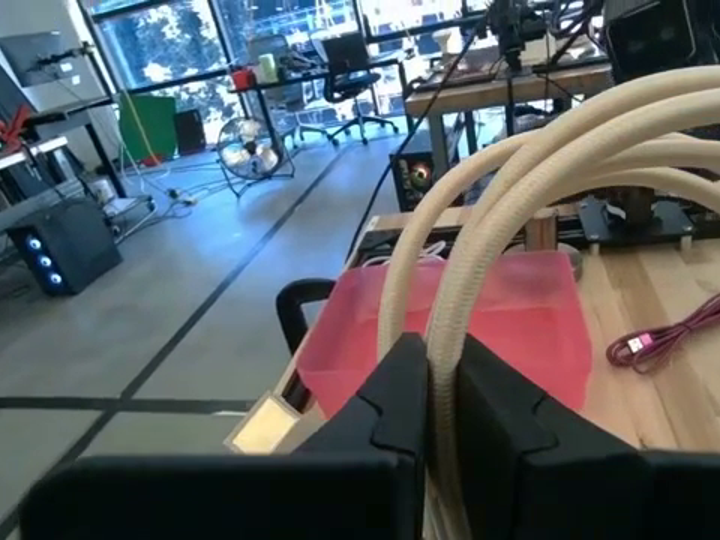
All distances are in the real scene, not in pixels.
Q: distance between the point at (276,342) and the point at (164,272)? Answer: 1.39 m
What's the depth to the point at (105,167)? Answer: 4.17 m
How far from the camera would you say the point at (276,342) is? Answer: 2.18 m
